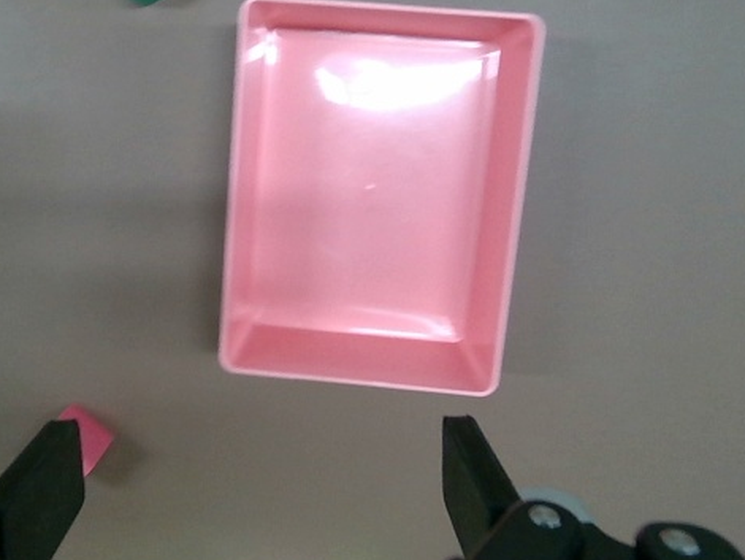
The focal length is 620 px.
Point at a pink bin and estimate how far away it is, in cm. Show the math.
Pixel: (514, 202)
Edges: (229, 180), (522, 207)
Size in pixels = √((522 - 229)² + (207 - 180)²) = 294 px
Actual size ≈ 24.7 cm
Distance = focal length · actual size / size in pixels = 620 · 24.7 / 294 = 52.1 cm
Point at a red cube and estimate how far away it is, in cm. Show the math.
Pixel: (94, 435)
Edges: (75, 402), (101, 460)
Size in pixels = √((101 - 75)² + (460 - 402)²) = 64 px
Actual size ≈ 7.1 cm
Distance = focal length · actual size / size in pixels = 620 · 7.1 / 64 = 68.8 cm
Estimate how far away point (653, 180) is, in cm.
58.7
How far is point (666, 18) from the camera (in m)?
0.57
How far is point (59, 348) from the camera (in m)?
0.66
